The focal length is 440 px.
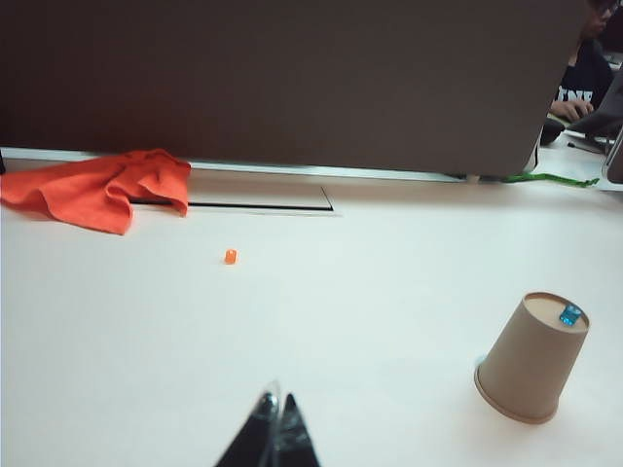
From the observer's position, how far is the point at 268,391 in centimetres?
36.5

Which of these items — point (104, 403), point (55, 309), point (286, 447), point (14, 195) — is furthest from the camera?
point (14, 195)

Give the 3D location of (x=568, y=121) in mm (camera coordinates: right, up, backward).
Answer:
(804, 368, -1439)

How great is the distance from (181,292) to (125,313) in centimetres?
5.8

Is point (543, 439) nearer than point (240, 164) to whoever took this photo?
Yes

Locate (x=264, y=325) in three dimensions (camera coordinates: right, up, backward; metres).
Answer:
(-0.054, -0.089, -0.432)

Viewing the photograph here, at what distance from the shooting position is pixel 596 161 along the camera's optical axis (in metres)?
1.13

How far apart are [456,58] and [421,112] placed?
0.315 ft

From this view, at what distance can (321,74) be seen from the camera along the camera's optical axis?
68.2cm

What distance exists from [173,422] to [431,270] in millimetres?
358

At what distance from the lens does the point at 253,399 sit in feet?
1.17

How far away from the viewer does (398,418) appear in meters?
0.36

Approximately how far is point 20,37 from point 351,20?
0.45 m

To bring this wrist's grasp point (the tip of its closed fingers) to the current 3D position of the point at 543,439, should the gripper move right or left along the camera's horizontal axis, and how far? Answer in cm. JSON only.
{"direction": "right", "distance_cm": 19.3}

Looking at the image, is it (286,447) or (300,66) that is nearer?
(286,447)

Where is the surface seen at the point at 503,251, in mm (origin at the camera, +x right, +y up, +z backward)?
(266, -24, -641)

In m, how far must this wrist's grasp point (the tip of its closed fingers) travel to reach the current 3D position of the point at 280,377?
0.30

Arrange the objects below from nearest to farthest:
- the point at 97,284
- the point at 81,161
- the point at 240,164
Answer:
1. the point at 97,284
2. the point at 81,161
3. the point at 240,164

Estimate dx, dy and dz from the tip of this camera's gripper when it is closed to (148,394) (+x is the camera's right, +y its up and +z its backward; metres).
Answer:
(-0.124, -0.087, -0.251)

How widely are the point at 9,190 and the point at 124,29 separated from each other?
0.26m

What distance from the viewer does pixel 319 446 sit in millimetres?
329

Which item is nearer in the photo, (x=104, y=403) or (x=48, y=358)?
(x=104, y=403)

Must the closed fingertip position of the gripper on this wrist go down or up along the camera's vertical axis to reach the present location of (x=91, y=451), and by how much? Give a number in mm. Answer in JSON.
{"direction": "down", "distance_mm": 110}

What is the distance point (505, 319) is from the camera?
1.637 feet

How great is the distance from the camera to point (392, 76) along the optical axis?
70.6cm

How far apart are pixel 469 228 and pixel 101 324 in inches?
20.71

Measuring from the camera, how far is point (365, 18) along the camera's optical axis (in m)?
0.65
